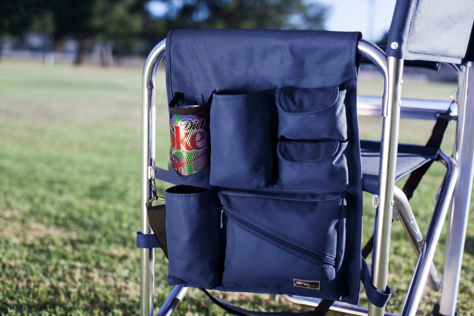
> How far back from the lens is the navy fabric flap seen at column 257, row 61? Answer in cm. No need to be exact.
114
> Please tell me the depth of the navy fabric loop seen at column 372, row 290 as seen from the camera. Answer in cm. No need to be exact.
111
> I want to know how far the navy blue organizer bag is from the camera. Answer in cm. No need to be exact.
113
> The spot at pixel column 470, row 95 and the diet coke can seen at column 189, row 139: which is further from the camera?
spot at pixel column 470, row 95
> How far from the diet coke can seen at column 189, row 139 is the navy blue organizer bag seen at column 269, row 164? Answer in cm. No need to be exact.
15
